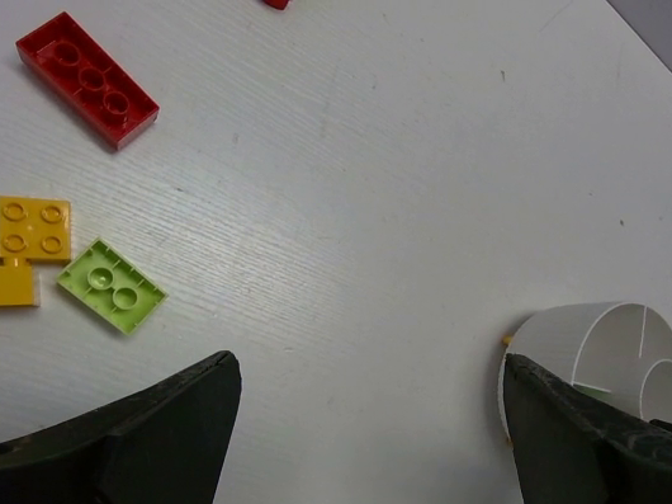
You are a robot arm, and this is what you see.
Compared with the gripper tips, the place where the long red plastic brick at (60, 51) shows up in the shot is higher.
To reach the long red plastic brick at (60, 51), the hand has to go left.
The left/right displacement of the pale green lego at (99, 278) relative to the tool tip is 0.156 m to the left.
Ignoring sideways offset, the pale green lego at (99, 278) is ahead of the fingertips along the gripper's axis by 0.105 m.
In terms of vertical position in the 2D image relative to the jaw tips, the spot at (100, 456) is further down.
